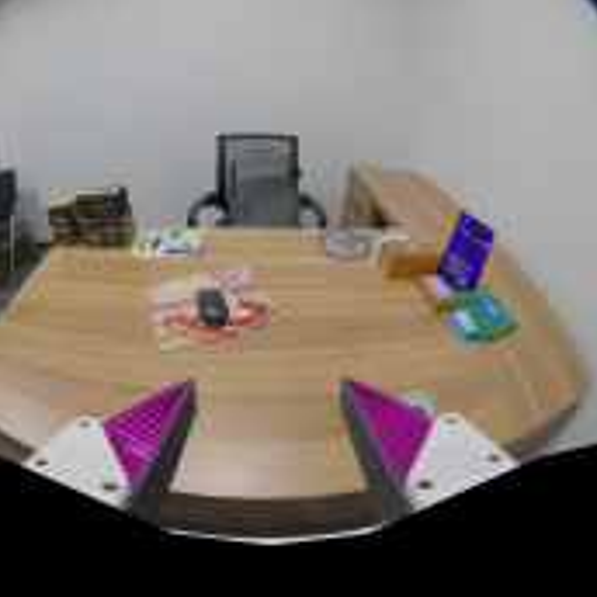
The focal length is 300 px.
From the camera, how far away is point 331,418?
0.463 metres

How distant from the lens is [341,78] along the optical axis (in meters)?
1.474

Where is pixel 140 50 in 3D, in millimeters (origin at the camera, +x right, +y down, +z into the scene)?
(-927, -1485, 1165)

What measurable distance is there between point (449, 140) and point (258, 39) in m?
1.220

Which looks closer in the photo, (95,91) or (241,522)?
(241,522)

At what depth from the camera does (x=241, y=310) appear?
62.6 centimetres

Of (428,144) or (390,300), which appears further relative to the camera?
(428,144)

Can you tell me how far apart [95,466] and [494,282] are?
991mm

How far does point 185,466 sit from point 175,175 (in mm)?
1866

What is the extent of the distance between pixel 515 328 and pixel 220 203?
1.387 metres

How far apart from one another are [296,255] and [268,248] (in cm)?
8.0

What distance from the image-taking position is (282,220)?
1372 millimetres

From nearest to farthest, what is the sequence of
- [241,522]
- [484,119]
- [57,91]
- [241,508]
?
[241,508] → [241,522] → [484,119] → [57,91]

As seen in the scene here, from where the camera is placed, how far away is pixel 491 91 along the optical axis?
0.839 m

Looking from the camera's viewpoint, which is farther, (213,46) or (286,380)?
(213,46)

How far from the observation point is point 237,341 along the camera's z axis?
564mm

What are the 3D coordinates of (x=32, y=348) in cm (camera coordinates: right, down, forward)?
(-55.4, 12.7, 44.8)

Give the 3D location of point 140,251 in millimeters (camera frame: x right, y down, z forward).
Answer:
(-435, -124, 753)

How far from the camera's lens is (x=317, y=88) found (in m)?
1.512

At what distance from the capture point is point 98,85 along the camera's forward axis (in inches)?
48.87

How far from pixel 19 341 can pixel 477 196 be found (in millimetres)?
1690

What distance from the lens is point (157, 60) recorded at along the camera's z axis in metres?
1.245

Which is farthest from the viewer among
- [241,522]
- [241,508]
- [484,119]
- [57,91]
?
[57,91]
